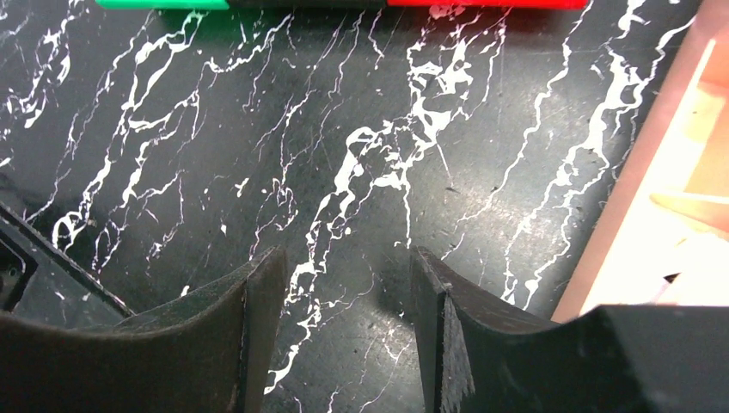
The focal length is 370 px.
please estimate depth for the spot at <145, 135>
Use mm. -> Approximately 312 mm.
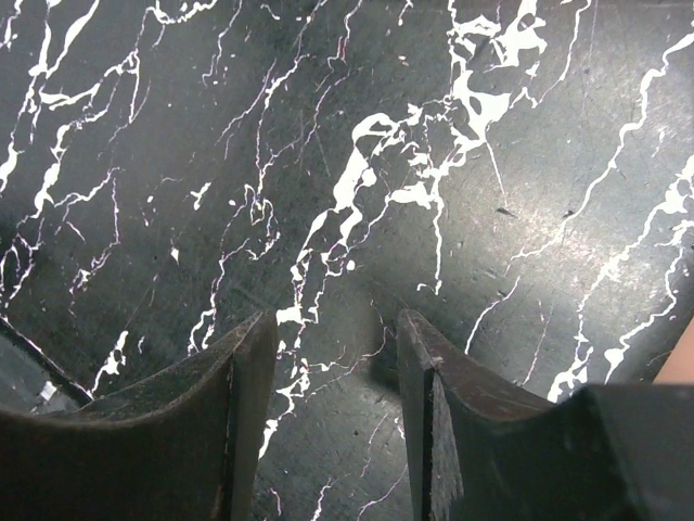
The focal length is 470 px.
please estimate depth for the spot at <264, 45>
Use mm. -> Approximately 247 mm.
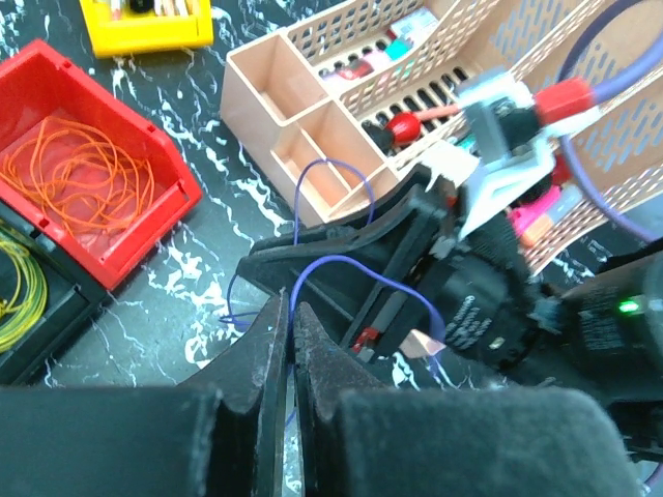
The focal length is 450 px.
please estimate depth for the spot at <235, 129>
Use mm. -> Approximately 458 mm.
